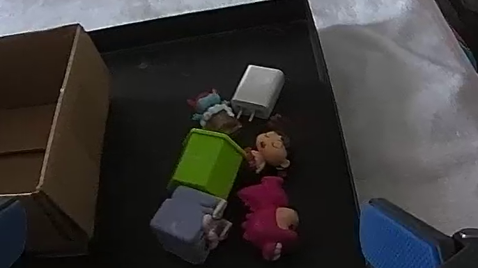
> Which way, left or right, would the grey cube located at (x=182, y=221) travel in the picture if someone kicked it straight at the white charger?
Right
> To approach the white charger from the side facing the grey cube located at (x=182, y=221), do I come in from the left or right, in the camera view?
Left
